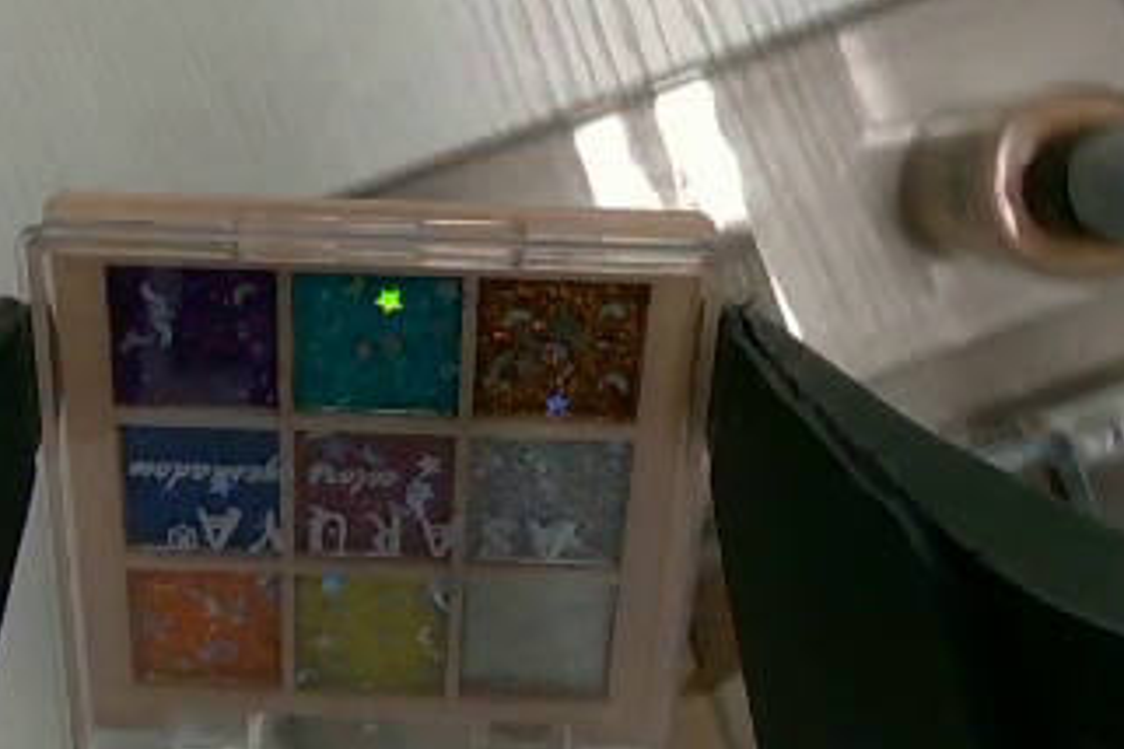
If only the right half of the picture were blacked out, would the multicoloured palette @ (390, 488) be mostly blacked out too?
no
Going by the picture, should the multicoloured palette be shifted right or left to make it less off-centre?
right
